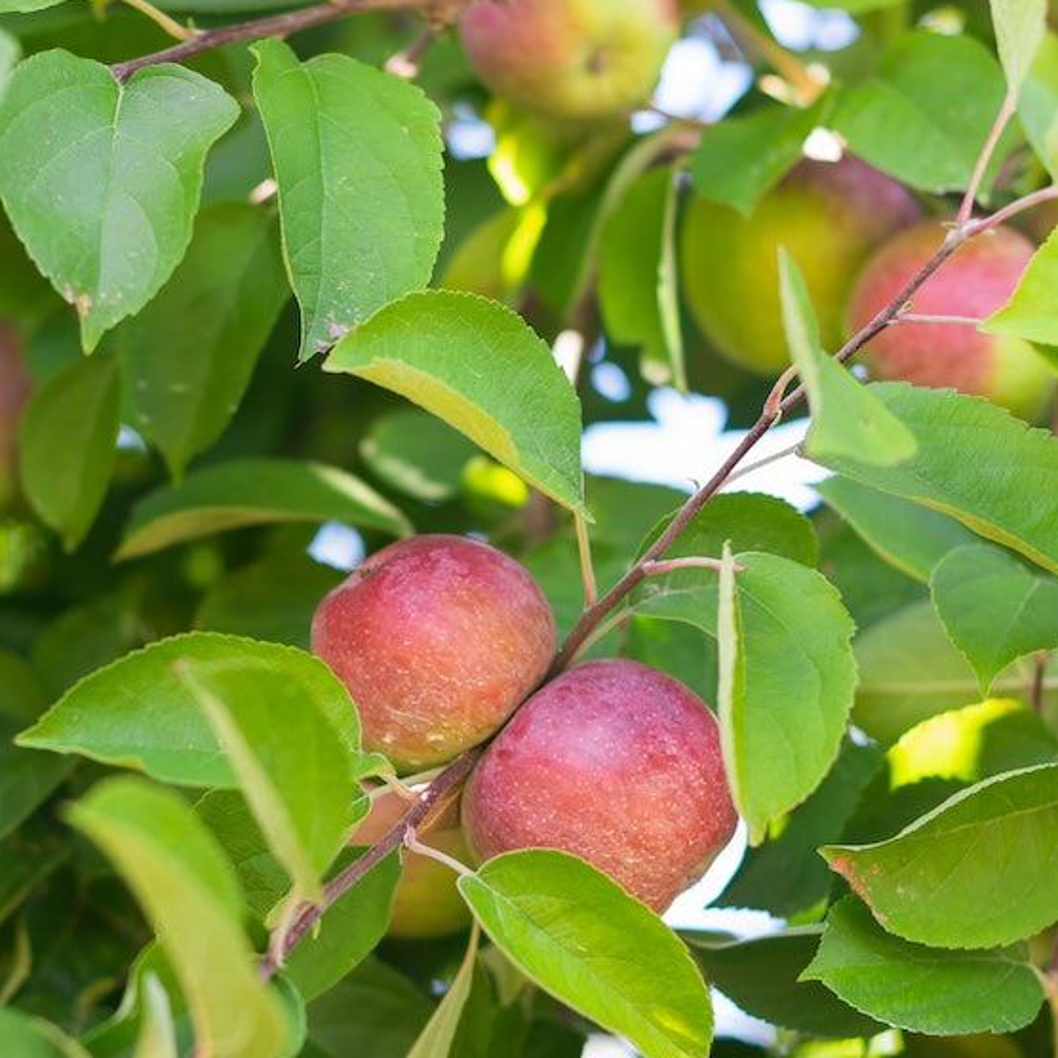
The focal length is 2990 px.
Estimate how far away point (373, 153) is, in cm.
86.3
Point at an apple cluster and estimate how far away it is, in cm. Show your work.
Pixel: (533, 725)
Endpoints: (328, 594), (708, 866)
Size in pixels = sqrt((708 - 328)^2 + (866 - 594)^2) = 467 px
Real size: about 12.9 cm
Distance = focal length * real size / size in pixels = 2990 * 12.9 / 467 = 82.6 cm
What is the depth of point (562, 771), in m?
0.807
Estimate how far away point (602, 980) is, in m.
0.774
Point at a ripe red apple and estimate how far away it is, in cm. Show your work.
Pixel: (607, 779)
Endpoints: (482, 762), (733, 798)
Size in pixels = sqrt((733 - 482)^2 + (798 - 762)^2) = 254 px
Real size: about 6.9 cm
Distance = focal length * real size / size in pixels = 2990 * 6.9 / 254 = 81.2 cm
